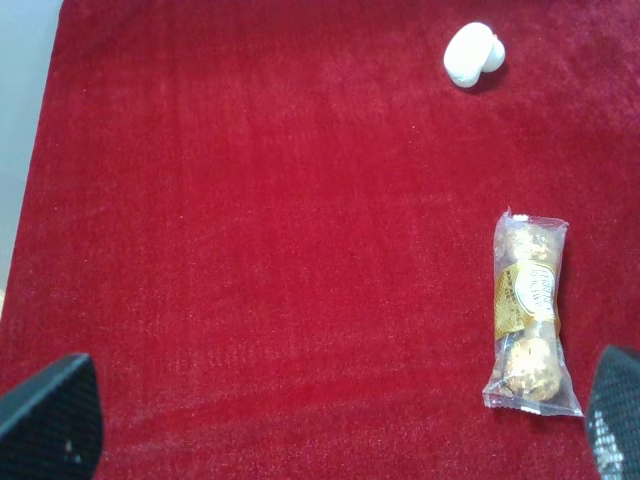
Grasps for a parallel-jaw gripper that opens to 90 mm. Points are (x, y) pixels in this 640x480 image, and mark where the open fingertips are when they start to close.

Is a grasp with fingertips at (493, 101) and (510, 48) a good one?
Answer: No

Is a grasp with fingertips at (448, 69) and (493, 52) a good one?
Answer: No

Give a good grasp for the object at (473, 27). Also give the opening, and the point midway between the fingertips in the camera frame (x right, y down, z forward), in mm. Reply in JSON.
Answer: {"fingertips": [[445, 45], [497, 79]], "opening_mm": 56, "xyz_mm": [120, -150, 504]}

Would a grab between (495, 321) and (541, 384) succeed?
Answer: No

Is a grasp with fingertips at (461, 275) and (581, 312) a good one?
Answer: Yes

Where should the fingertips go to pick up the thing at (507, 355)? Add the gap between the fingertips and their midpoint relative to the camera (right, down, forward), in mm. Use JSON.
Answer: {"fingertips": [[472, 298], [565, 325]], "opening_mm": 57, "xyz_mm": [121, 42, 381]}

